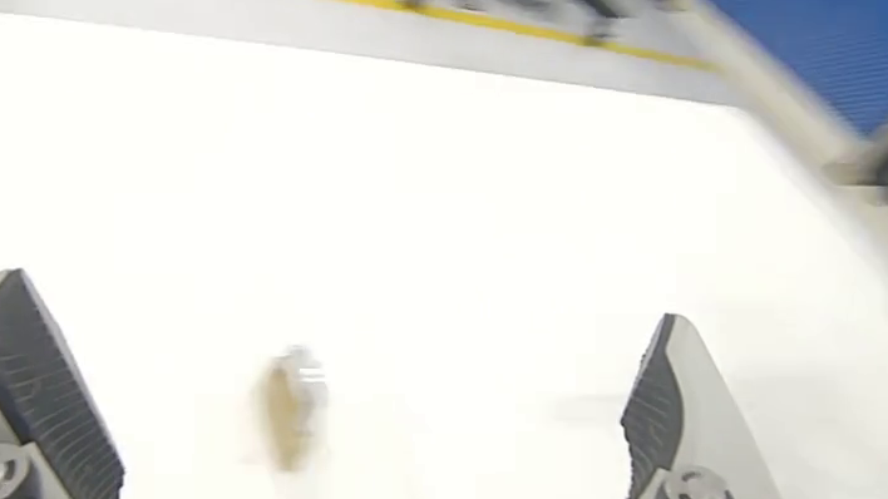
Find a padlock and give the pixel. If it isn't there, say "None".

(289, 411)

